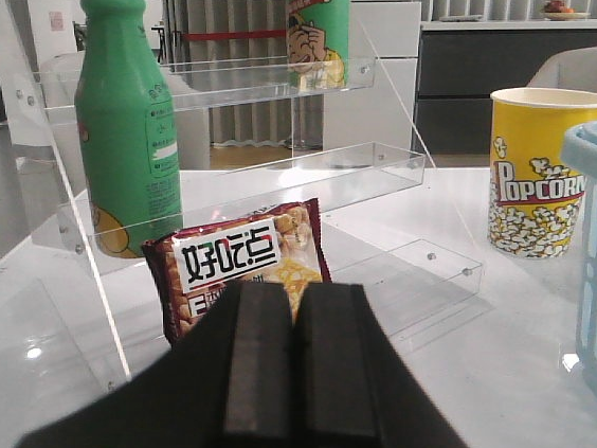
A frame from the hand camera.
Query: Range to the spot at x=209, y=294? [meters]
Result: 0.358 m
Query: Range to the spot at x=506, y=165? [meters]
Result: 0.571 m
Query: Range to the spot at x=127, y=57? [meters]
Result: 0.339 m
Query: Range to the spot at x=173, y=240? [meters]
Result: 0.347 m
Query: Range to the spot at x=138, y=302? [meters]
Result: 0.523 m
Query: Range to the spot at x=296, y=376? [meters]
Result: 0.087 m
